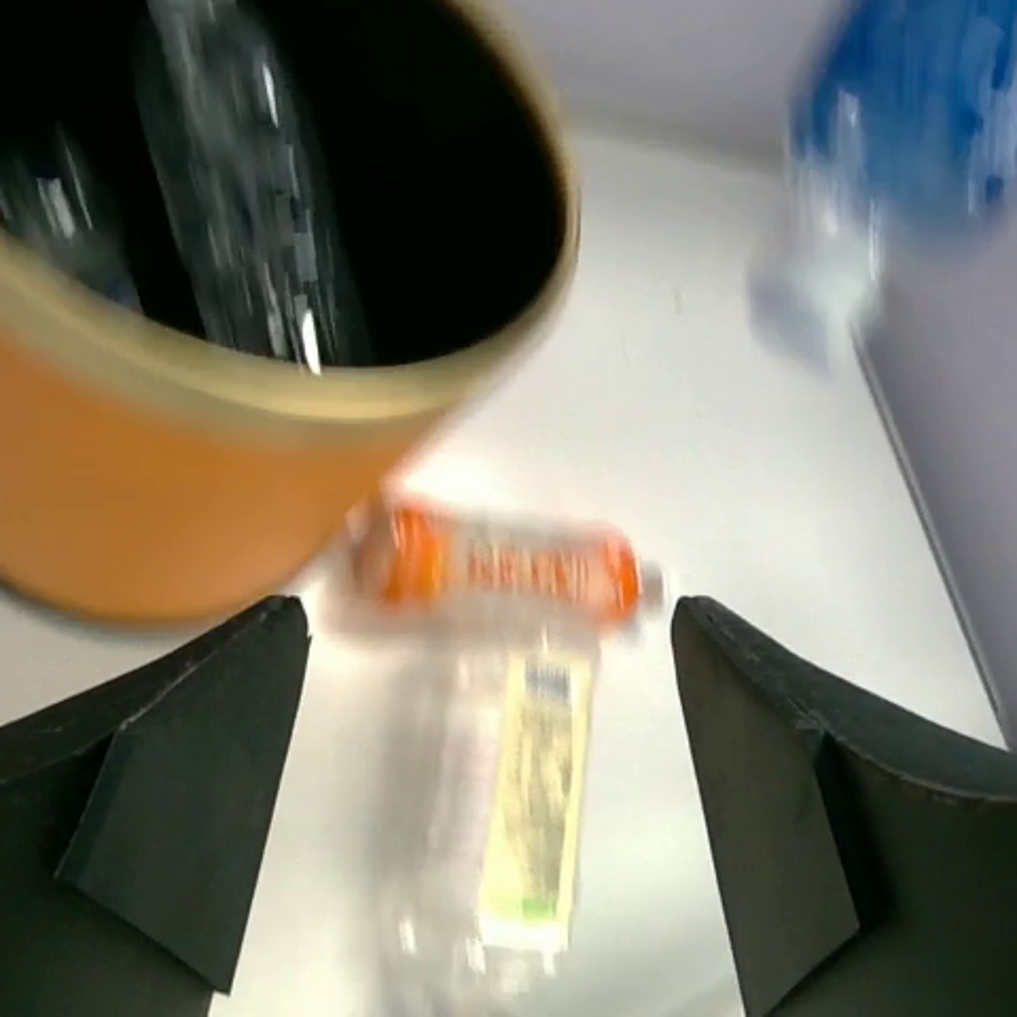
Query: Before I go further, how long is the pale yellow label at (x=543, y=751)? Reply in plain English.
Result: In real life, the pale yellow label at (x=543, y=751) is about 14.2 centimeters long.
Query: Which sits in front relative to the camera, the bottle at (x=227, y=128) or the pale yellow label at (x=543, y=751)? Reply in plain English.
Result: The bottle at (x=227, y=128) and the pale yellow label at (x=543, y=751) differ in depth, and the closer of them is the bottle.
